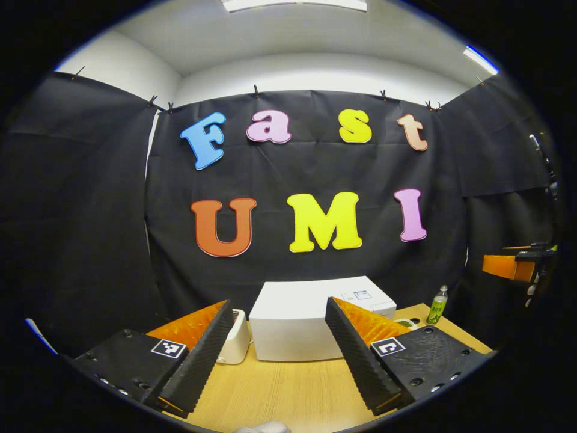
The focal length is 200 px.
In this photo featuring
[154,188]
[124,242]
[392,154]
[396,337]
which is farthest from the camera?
[392,154]

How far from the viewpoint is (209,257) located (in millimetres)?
805

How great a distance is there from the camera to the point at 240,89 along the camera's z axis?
35.82 inches

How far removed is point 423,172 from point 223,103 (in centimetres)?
119.5

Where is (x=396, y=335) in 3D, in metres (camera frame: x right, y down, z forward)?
(0.062, 0.076, 0.076)

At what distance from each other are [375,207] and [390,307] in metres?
0.584

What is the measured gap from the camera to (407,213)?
836mm

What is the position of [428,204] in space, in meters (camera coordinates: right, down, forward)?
(0.743, -0.074, 0.824)

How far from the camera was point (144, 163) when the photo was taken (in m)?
0.742

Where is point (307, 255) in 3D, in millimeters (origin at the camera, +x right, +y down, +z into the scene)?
(86, 200, 841)

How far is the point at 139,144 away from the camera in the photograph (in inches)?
27.58

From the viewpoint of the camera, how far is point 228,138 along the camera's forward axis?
2.863 feet

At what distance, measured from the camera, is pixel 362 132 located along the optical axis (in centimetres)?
88.8

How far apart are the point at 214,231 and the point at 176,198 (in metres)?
0.268

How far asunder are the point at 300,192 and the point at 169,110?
99.4cm

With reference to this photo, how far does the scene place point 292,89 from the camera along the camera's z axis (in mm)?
919

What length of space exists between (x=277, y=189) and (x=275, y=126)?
1.265 ft

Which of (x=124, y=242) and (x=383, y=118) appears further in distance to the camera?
(x=383, y=118)

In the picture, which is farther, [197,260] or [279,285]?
[197,260]

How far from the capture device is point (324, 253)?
0.846 meters

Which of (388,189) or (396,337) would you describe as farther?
(388,189)

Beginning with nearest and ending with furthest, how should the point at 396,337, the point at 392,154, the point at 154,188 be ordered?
the point at 396,337, the point at 154,188, the point at 392,154

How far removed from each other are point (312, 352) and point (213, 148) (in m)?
1.042
